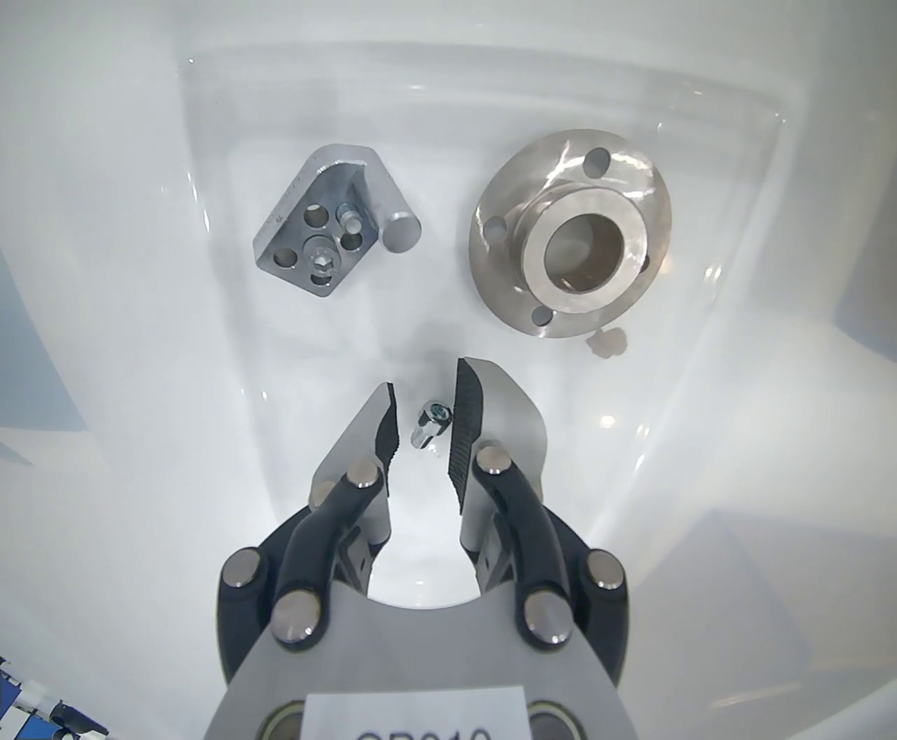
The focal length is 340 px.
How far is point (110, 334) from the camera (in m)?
0.133
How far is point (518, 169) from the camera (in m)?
0.094
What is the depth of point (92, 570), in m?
0.237
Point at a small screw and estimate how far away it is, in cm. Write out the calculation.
Pixel: (434, 417)
Opposite edges: (410, 441), (446, 405)
Span in pixels = √((446 - 410)² + (441 - 405)²) = 51 px
Real span ≈ 2.2 cm
Depth = focal length · real span / span in pixels = 340 · 2.2 / 51 = 14.7 cm
